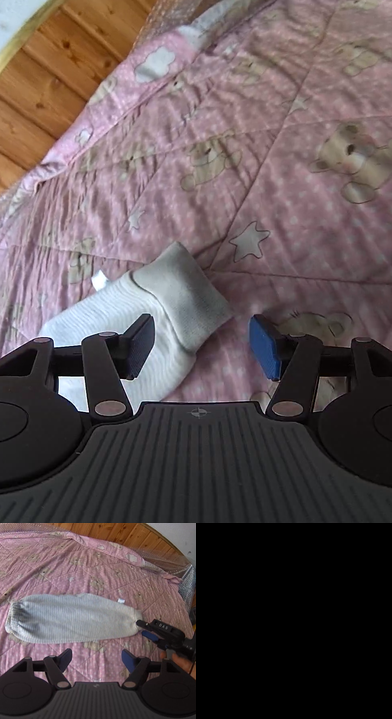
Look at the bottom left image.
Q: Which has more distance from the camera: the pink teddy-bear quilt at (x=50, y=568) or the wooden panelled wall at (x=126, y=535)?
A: The wooden panelled wall, I'd say.
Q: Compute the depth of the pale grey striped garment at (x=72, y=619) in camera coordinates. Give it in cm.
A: Maybe 26 cm.
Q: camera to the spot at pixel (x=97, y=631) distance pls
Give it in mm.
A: Around 272 mm.
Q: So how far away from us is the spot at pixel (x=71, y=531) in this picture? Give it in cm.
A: Depth: 40 cm.
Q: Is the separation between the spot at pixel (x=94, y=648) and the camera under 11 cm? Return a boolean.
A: False
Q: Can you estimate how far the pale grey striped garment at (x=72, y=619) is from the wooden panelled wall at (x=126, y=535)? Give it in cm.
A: I get 51 cm.
